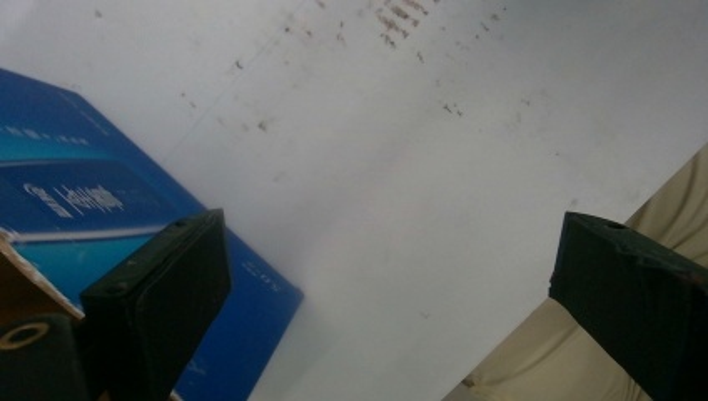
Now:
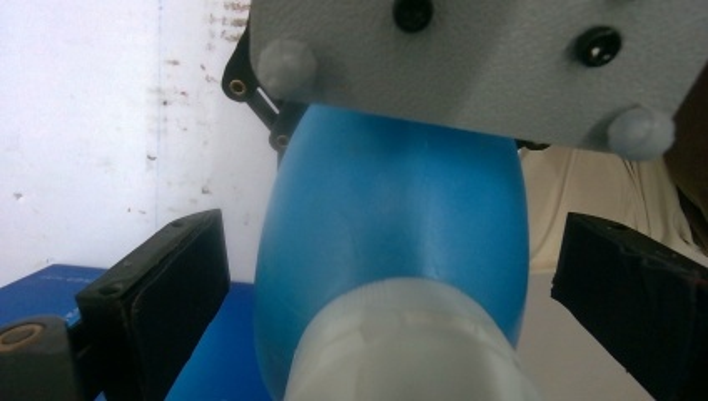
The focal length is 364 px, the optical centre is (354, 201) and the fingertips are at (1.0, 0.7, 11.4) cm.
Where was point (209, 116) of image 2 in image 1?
[316, 66]
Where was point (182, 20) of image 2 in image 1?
out of view
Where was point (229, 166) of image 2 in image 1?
[301, 119]
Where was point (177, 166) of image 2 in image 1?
[255, 88]
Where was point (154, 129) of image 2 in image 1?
[260, 44]
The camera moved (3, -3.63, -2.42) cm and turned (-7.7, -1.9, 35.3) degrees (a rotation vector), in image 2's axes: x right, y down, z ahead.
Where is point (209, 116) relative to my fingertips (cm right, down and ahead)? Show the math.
Same point in image 1: (316, 66)
Lens distortion: small
With the camera's turn undone = (316, 66) rotated by (7.7, 1.9, -35.3) degrees = (236, 58)
Parallax in y = 58 - 116 = -58 px
Pixels from centre = 58 - 201 = -143 px
Depth = (focal length * move down - pixels from centre * move ahead) / parallax = (364 * (-3.63) - (-143) * (-2.42)) / (-58) = (-1321.32 - 346.06) / (-58) = -1667.38 / (-58) = 28.7 cm
Right of the camera = (x - centre x) * depth / focal length = (209 - 354) * 28.7 / 364 = -11.4 cm
Down from the camera = (y - centre y) * depth / focal length = (116 - 201) * 28.7 / 364 = -6.7 cm
From the fingertips = (right, down, depth) - fingertips = (-11.4, -6.7, 28.7) - (1.0, 0.7, 11.4) = (-12.4, -7.4, 17.3) cm
Between the fingers? no
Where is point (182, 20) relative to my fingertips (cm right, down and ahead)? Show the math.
Same point in image 1: out of view, so can't triangulate
Estimated depth ~ 27.8 cm
Right of the camera ~ -13.3 cm
Down from the camera ~ -13.9 cm
From the fingertips = (right, down, depth) - fingertips = (-13.3, -13.9, 27.8) - (1.0, 0.7, 11.4) = (-14.3, -14.6, 16.4) cm
Between the fingers? no
